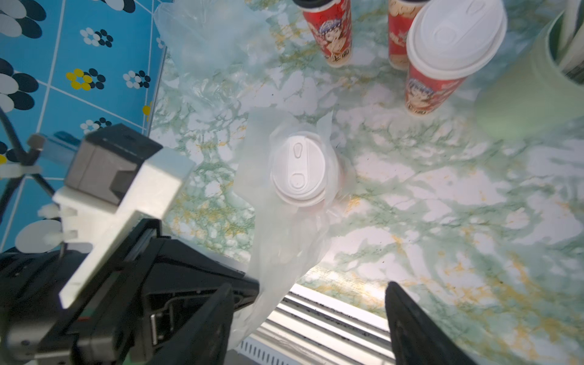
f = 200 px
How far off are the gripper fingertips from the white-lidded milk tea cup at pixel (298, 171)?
16.7 cm
